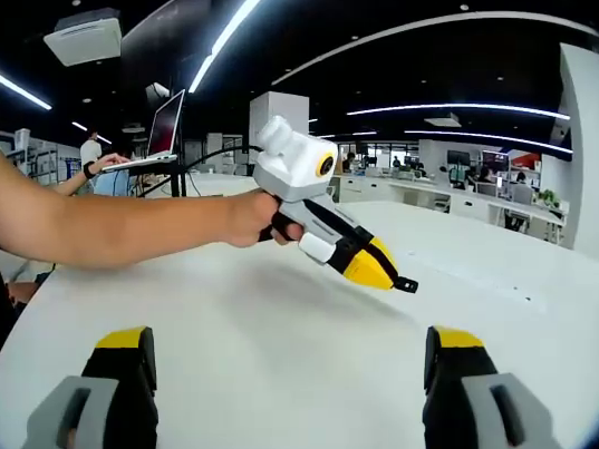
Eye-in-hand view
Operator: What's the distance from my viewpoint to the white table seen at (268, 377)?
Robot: 14.1 centimetres
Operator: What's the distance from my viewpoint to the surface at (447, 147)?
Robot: 447.5 centimetres
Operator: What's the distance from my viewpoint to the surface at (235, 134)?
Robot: 537.8 centimetres
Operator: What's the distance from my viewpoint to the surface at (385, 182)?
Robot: 253.4 centimetres
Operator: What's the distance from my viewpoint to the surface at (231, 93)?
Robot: 442.2 centimetres
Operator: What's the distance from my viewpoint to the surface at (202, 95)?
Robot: 435.6 centimetres
